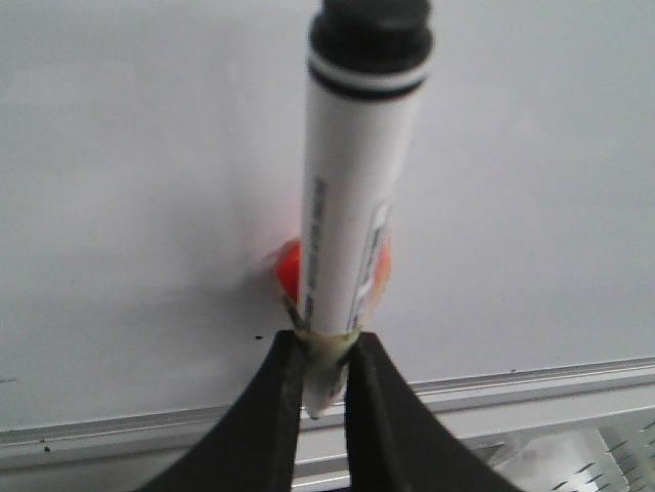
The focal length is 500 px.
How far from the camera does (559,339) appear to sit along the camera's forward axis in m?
0.204

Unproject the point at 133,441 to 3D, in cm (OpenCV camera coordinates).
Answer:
(-6.9, 7.7, 18.2)

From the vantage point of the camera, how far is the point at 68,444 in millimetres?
174

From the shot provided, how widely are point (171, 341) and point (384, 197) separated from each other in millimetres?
97

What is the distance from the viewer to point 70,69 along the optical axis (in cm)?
8.6

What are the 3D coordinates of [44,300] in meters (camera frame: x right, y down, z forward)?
(-0.070, 0.019, 0.127)

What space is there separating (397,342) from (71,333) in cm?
10.4

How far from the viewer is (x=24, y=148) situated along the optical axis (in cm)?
9.5

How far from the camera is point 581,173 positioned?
132 mm

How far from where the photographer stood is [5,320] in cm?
12.9

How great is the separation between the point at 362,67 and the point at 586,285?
0.150m

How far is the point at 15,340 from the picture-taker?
0.445 feet

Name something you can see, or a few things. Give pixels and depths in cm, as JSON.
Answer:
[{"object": "board", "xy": [133, 186], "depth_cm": 10.6}, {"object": "marker", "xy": [353, 196], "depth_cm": 7.6}]

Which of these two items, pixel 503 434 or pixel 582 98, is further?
pixel 503 434

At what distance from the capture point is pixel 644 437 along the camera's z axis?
38.0cm

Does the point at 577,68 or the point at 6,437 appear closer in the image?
the point at 577,68

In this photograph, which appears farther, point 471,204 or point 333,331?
point 471,204

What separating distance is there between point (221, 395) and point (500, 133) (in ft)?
0.424
